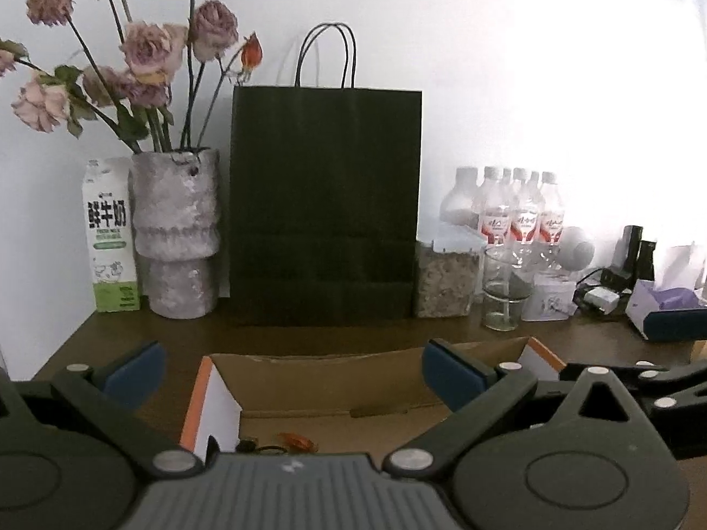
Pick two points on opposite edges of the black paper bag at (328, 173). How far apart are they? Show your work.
Physical span ≈ 24.7 cm
Edge pixels: (230, 172), (418, 175)
Apparent span = √((418 - 230)² + (175 - 172)²) = 188 px
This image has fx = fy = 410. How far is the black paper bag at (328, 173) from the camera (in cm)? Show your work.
Depth = focal length · physical span / apparent span = 410 · 24.7 / 188 = 53.9 cm
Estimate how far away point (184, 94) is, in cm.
57.1
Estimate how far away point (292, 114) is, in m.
0.512
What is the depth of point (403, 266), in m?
0.546
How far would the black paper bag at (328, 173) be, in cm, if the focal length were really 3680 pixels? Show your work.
Depth = focal length · physical span / apparent span = 3680 · 24.7 / 188 = 483.5 cm
